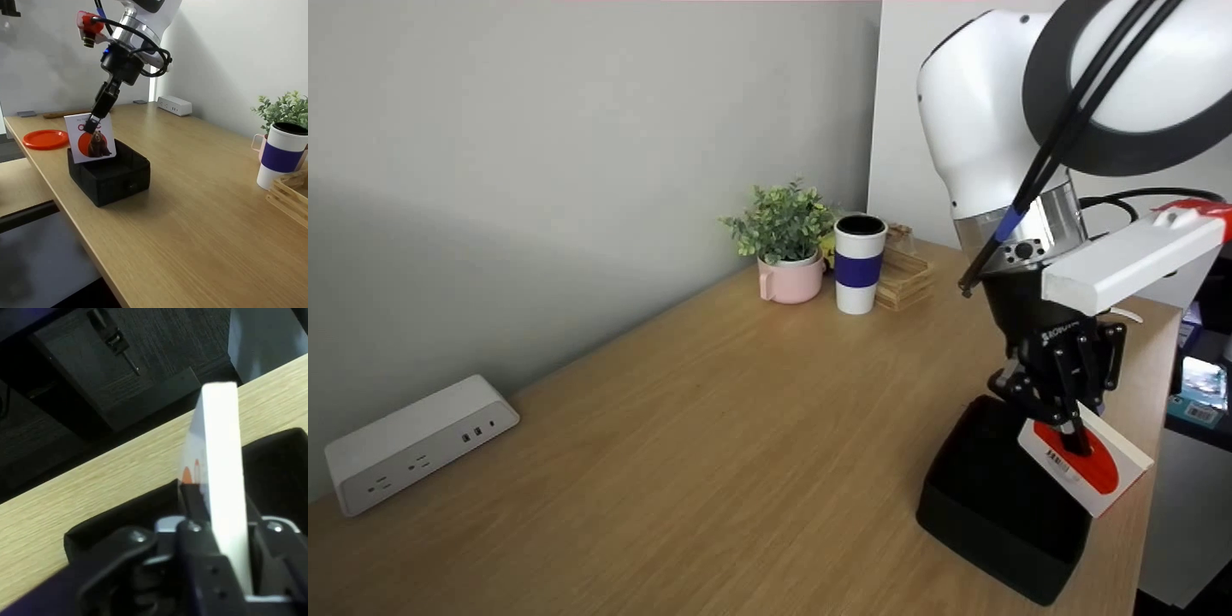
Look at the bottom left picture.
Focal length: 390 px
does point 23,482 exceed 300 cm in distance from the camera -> No
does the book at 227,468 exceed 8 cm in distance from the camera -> Yes
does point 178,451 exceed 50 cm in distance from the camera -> No
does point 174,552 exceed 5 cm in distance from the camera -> Yes
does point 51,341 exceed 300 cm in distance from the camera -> No
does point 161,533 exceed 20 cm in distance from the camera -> No
